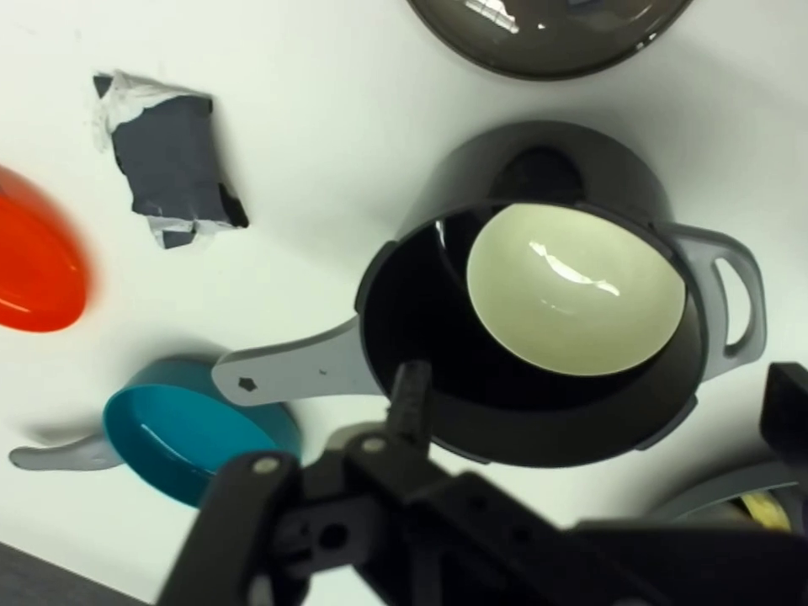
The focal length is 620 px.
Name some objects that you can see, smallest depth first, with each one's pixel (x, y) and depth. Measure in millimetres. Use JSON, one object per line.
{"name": "black pot", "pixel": [412, 302], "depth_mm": 246}
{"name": "dark gray tape piece", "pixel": [167, 156], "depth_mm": 268}
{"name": "teal saucepan", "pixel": [170, 423], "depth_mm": 385}

